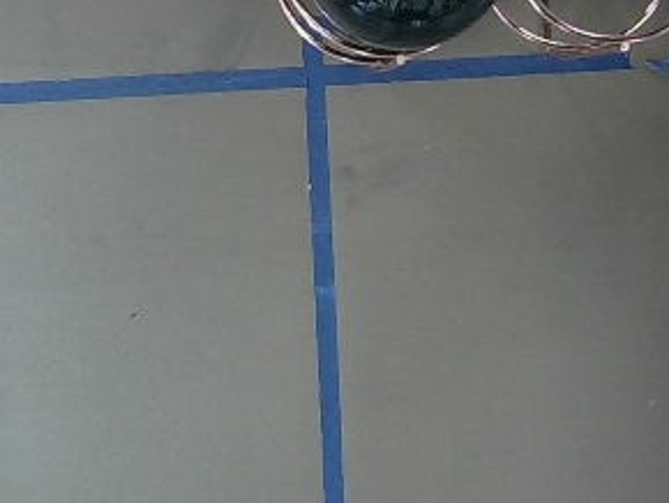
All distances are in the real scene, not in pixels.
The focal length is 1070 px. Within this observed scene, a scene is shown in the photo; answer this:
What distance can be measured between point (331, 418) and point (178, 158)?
14.8 cm

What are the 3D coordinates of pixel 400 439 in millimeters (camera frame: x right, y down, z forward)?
(33, 93, 536)

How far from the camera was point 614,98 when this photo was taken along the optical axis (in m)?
0.518

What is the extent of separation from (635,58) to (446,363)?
0.579 ft

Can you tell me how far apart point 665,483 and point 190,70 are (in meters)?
0.314

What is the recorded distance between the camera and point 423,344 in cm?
53.0

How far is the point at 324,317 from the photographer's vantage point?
20.68 inches

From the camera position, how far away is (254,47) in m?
0.505

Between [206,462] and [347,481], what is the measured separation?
70 mm

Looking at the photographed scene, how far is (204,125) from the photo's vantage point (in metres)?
0.509

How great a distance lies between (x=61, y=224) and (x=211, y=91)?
0.315ft

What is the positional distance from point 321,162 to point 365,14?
17.5 cm

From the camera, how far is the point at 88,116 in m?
0.505

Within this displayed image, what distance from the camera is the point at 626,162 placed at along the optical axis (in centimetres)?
52.3

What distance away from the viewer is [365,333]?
0.527 meters

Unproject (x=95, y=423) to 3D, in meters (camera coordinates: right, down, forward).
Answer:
(-0.116, 0.083, 0.526)

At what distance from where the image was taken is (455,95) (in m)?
0.514

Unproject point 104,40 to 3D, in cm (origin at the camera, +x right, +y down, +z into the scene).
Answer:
(-10.9, -10.0, 50.1)
